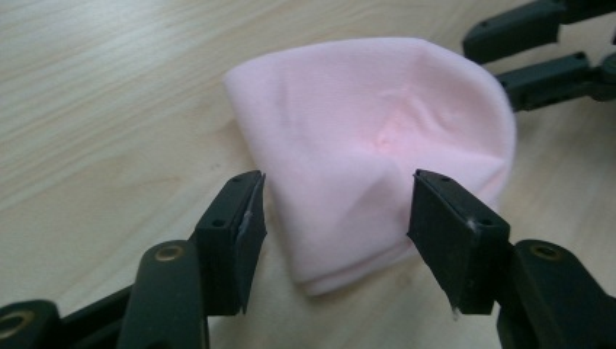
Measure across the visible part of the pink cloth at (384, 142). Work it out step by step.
Physical size ≈ 8.0 cm
Edge pixels: (269, 183), (506, 99)
Apparent size = √((506 − 269)² + (183 − 99)²) = 251 px
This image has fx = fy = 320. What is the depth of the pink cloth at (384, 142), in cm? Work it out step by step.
Depth = focal length × physical size ÷ apparent size = 320 × 8.0 ÷ 251 = 10.2 cm
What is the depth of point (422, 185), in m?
0.09
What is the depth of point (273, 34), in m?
0.17
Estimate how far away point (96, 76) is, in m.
0.14
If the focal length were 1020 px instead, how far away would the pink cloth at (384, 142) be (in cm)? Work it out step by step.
Depth = focal length × physical size ÷ apparent size = 1020 × 8.0 ÷ 251 = 32.5 cm
